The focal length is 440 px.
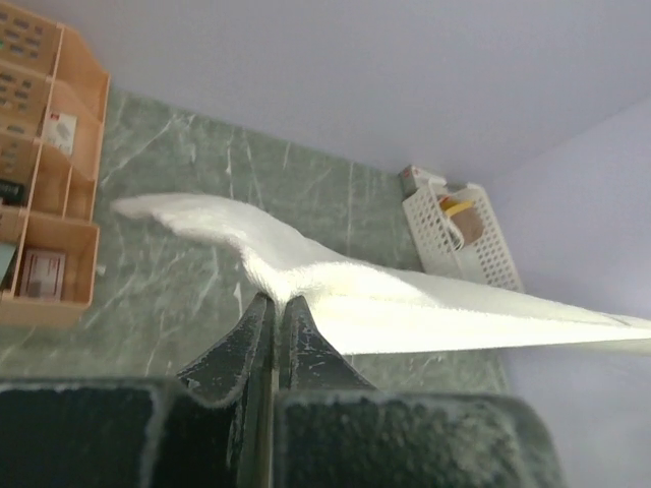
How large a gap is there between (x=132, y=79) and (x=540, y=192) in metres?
0.826

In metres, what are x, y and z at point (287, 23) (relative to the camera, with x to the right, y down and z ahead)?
(-0.049, -0.278, 0.551)

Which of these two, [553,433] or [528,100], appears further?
[553,433]

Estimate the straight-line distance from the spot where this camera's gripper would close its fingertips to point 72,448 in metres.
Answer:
0.119

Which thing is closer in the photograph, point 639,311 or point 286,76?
point 286,76

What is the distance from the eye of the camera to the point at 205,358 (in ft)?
0.286

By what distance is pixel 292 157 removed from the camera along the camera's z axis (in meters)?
0.769

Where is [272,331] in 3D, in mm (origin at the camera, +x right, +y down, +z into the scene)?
(-13, 22, 107)

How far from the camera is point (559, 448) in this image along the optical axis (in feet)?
2.838

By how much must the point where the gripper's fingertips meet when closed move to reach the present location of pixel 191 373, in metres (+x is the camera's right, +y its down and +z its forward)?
(-0.010, 0.005, -0.071)

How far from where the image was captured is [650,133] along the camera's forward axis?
2.694 ft

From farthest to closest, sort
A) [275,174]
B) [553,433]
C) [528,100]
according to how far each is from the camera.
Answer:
1. [553,433]
2. [528,100]
3. [275,174]

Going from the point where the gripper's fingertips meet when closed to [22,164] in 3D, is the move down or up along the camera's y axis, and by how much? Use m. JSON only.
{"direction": "up", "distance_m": 0.102}

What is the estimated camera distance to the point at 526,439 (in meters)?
0.032

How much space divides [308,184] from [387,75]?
8.57 inches

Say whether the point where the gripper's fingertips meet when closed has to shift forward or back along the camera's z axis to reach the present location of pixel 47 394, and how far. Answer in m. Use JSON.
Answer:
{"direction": "back", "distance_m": 0.117}

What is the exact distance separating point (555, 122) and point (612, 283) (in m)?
0.320

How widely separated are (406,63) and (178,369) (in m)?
0.525

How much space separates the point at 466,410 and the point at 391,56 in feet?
2.185

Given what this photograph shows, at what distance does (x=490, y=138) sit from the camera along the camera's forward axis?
879 millimetres

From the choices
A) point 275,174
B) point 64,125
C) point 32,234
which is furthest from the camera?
point 275,174

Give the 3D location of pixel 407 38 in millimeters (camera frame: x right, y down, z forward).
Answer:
(111, -281, 605)

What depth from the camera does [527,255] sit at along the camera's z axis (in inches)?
38.20

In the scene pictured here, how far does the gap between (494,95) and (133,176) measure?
59.1cm

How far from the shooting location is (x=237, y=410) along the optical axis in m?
0.045

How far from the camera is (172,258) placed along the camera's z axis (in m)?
0.553
